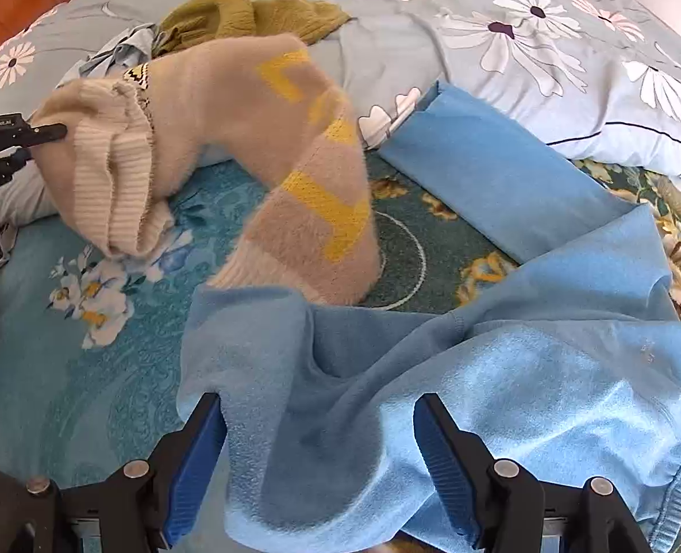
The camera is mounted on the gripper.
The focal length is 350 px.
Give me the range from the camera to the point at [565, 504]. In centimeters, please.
The point at [565, 504] sits about 5.9 cm away.
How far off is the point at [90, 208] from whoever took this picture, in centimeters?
28.4 cm from the camera.
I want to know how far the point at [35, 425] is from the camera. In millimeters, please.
262 mm, roughly.
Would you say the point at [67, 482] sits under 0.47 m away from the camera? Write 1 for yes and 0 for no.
1
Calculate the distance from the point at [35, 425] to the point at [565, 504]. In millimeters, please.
I'd say 466 mm.
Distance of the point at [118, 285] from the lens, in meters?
Somewhere near 0.325 m.
